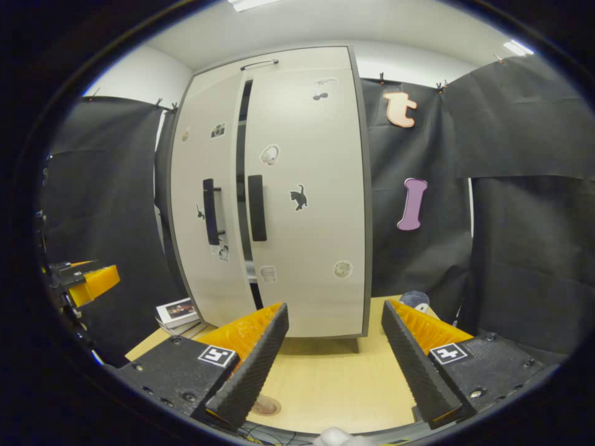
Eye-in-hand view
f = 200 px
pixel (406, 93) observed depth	0.72 meters.
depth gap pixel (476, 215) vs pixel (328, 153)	0.26 meters.
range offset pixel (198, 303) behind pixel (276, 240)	0.11 meters.
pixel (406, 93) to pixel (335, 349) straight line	1.35 meters.
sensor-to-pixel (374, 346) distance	0.48 meters.
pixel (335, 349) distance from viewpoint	0.51 meters.
